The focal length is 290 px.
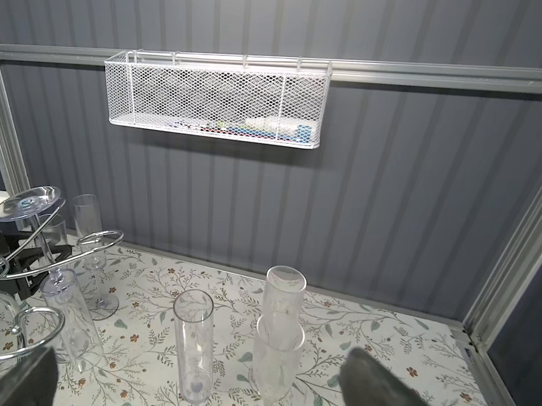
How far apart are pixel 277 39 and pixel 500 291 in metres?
0.63

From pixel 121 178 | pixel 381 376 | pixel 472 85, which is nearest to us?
pixel 381 376

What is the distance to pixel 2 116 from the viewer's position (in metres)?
0.64

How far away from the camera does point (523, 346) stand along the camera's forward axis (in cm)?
64.8

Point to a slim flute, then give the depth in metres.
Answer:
(194, 340), 0.312 metres

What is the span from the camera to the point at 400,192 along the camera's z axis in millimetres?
652

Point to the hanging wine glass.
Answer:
(67, 313)

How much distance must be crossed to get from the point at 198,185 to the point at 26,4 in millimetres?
552

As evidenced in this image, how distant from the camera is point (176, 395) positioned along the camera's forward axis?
0.46 metres

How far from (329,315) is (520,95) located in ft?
1.56

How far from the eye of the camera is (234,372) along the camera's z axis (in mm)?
517

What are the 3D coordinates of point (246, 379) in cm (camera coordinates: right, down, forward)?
(-4.7, 28.6, 51.3)

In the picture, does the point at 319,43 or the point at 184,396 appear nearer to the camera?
the point at 184,396

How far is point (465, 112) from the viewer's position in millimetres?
581

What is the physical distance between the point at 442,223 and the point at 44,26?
0.94 meters

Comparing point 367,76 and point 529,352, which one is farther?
point 529,352

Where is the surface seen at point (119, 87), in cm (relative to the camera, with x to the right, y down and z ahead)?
(-28.1, -20.3, 49.1)

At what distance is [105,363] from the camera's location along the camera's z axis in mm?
472

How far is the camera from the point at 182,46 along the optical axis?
560 millimetres
